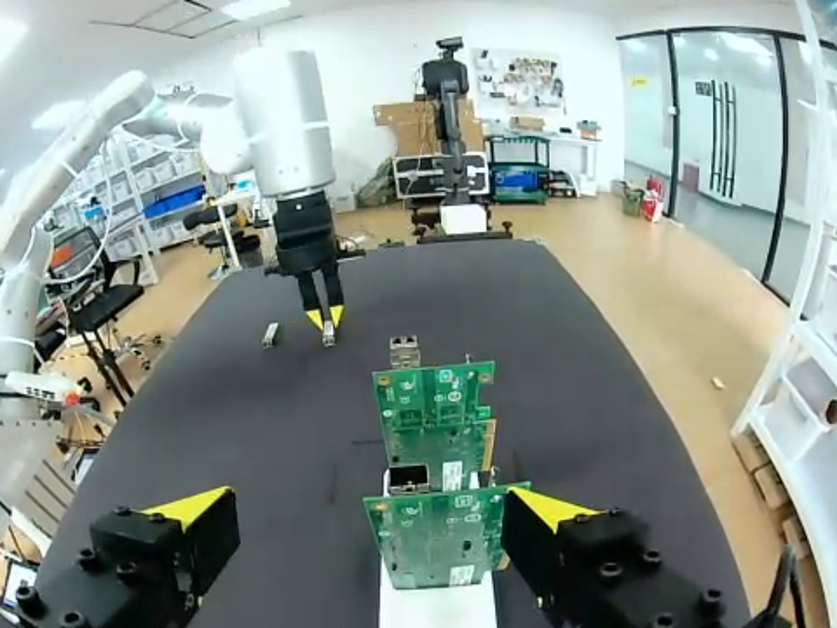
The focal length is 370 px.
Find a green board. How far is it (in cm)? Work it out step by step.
Location: (435, 421)
Endpoints: (383, 433), (493, 423)
Size in the image = sqrt((493 - 383)^2 + (433 - 423)^2) = 110 px
Physical size: about 6.6 cm
Depth = focal length * physical size / size in the image = 370 * 6.6 / 110 = 22.2 cm
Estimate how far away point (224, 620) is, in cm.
21.3
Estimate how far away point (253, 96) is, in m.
0.306
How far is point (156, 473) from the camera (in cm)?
33.7
